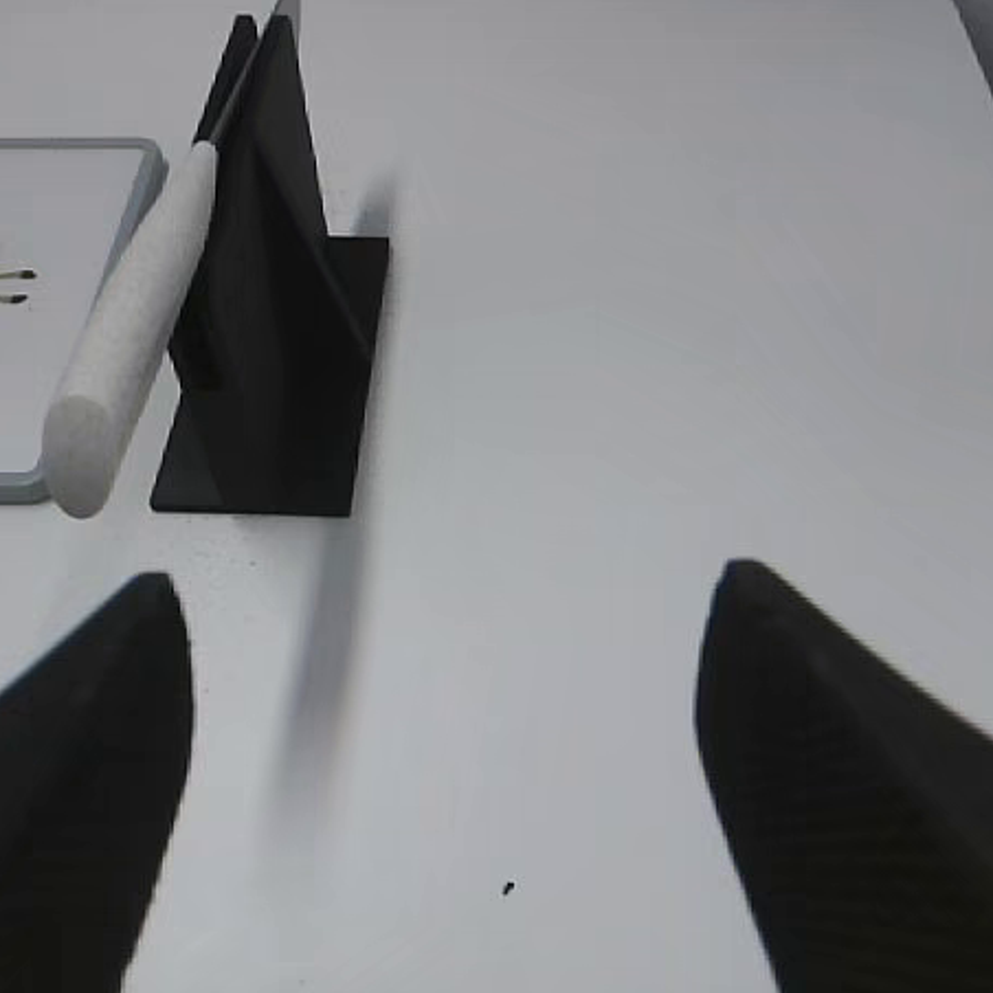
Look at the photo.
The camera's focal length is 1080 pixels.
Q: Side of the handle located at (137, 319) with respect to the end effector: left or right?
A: Left.
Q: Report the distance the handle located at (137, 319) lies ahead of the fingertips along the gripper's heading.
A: 16.8 centimeters.
